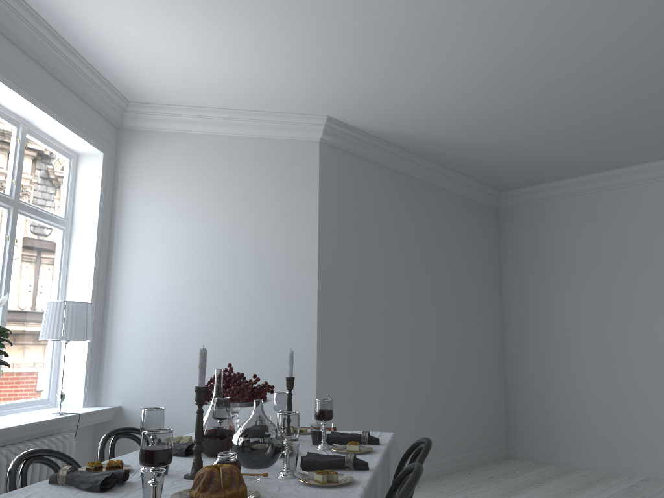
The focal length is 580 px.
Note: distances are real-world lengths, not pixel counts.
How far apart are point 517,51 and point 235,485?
3.53 m

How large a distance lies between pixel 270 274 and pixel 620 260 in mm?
4118

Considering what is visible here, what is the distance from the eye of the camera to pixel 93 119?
4.56 metres

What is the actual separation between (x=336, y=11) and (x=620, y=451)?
18.1 ft

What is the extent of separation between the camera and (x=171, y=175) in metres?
4.97

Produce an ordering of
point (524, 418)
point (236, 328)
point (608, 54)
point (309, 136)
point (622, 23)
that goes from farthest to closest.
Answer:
point (524, 418) → point (309, 136) → point (236, 328) → point (608, 54) → point (622, 23)

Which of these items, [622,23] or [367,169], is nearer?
[622,23]

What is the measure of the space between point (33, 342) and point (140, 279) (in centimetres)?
93

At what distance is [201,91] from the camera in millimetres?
4682

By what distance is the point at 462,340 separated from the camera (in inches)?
262

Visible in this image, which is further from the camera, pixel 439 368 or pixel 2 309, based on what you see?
pixel 439 368

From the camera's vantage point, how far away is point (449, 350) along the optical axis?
6.41 meters

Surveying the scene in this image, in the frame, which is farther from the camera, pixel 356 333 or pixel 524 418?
pixel 524 418

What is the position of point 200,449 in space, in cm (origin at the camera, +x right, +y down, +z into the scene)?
(-45, 68, 195)

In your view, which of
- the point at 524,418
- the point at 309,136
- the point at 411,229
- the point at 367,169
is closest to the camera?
the point at 309,136

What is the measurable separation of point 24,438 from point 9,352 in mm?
745

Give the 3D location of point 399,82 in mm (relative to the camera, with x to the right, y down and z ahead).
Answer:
(530, -1302, 4501)

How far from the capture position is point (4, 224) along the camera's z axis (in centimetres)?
390

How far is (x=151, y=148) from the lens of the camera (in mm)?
4985

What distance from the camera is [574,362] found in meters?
6.72

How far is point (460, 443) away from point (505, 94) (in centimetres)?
379

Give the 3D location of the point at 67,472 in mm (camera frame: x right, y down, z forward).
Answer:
(-833, 702, 1808)

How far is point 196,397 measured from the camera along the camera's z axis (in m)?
1.98
